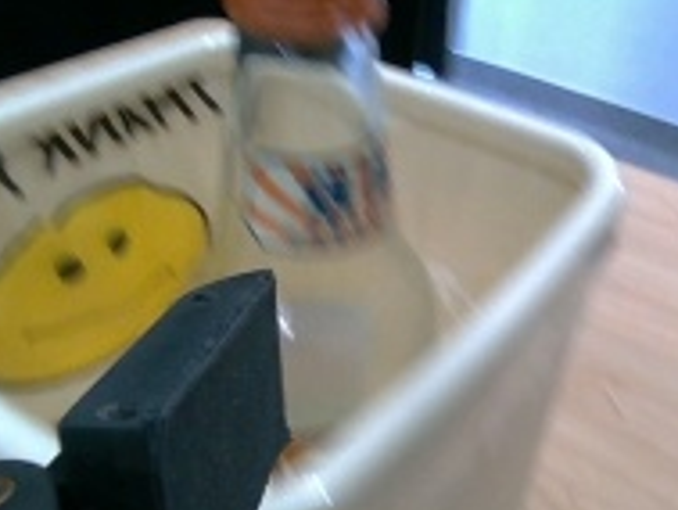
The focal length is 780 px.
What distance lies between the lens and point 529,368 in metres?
0.18

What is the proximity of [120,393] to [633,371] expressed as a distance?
318 millimetres

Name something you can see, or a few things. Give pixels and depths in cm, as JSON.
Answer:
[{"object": "bottle", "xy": [306, 206], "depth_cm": 15.5}]

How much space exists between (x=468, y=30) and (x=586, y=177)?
191.4cm

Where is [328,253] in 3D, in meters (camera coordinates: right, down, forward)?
(-0.001, 0.000, 0.160)

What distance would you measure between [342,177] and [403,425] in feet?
0.17

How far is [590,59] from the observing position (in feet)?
5.99

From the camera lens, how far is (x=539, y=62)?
1.92m

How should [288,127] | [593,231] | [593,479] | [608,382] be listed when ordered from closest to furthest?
[288,127], [593,231], [593,479], [608,382]

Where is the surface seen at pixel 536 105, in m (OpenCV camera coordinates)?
(0.516, -0.389, 1.985)

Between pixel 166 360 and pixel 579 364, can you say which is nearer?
pixel 166 360

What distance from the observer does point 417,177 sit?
9.84 inches

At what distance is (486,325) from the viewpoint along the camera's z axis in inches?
5.78

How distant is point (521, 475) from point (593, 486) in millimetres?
83

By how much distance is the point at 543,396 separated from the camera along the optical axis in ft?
0.69

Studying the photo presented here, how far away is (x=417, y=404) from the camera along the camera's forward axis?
0.13 m

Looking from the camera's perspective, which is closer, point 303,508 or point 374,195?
point 303,508

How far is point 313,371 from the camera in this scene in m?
0.17
